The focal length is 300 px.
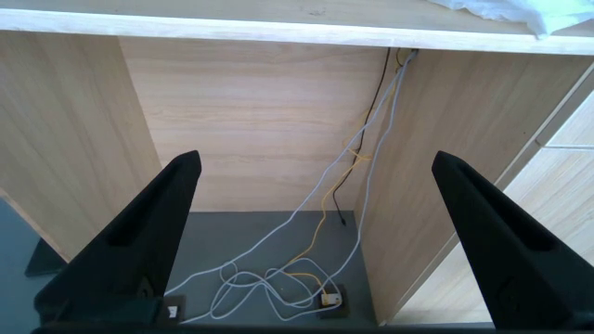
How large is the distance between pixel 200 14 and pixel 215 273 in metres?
1.015

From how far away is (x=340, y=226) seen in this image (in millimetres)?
1273

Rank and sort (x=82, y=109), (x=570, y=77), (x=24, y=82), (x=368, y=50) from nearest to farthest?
(x=570, y=77) < (x=24, y=82) < (x=82, y=109) < (x=368, y=50)

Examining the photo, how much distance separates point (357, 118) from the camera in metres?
0.983

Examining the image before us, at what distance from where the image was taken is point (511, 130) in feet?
1.581

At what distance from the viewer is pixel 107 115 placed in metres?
0.725

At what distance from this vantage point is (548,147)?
42.3 cm

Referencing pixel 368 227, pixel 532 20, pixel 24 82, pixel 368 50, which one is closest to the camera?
pixel 532 20

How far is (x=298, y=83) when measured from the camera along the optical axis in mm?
886

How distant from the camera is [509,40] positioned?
28.6 centimetres

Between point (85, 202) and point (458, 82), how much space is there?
809 millimetres

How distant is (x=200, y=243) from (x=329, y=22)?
3.538ft

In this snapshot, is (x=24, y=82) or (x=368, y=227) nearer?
(x=24, y=82)

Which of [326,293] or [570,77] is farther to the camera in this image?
[326,293]

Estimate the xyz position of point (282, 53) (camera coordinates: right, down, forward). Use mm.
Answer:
(-35, -318, 819)

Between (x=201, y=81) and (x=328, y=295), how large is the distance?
82.0cm

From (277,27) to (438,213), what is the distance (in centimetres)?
57.7

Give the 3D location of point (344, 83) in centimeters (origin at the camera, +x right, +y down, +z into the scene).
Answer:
(14.1, -25.8, 89.3)

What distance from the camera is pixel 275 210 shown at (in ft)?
4.296

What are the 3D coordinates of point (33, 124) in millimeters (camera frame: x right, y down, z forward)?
(-428, -80, 504)

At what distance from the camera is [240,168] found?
44.01 inches

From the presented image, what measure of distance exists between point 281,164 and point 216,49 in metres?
0.457

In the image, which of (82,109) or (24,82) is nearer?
(24,82)
